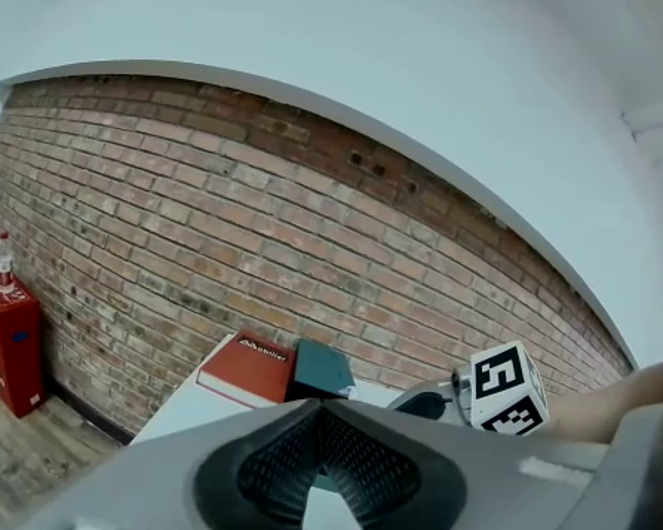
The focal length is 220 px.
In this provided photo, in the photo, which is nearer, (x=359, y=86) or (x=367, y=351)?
(x=359, y=86)

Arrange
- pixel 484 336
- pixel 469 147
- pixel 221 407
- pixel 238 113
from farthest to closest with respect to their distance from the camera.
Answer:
pixel 484 336, pixel 238 113, pixel 469 147, pixel 221 407

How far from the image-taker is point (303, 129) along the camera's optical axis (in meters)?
0.626

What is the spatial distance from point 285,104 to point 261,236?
418 millimetres

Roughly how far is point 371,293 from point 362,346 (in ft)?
0.563

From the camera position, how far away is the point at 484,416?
0.156m

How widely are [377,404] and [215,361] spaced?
453 mm

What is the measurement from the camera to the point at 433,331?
69.7 centimetres

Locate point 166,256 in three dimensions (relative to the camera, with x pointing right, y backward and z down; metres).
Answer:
(-0.500, -0.587, -0.039)

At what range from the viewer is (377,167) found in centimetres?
65.6

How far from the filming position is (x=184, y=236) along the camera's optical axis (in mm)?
593

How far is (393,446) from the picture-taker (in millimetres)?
56

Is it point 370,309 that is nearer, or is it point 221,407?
point 221,407

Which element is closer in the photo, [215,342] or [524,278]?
[215,342]

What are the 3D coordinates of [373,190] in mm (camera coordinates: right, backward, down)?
(123, -657, -221)

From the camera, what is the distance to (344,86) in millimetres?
496

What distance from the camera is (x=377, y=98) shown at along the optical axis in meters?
0.506

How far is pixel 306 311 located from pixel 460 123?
0.690m

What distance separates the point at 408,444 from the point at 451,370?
0.841 m

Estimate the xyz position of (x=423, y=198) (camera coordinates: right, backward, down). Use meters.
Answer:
(0.287, -0.677, -0.212)

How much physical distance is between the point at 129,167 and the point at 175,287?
17.59 inches

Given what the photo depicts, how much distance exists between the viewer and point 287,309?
2.088ft

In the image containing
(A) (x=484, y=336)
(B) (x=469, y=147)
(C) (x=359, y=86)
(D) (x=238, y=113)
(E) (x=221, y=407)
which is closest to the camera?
(E) (x=221, y=407)
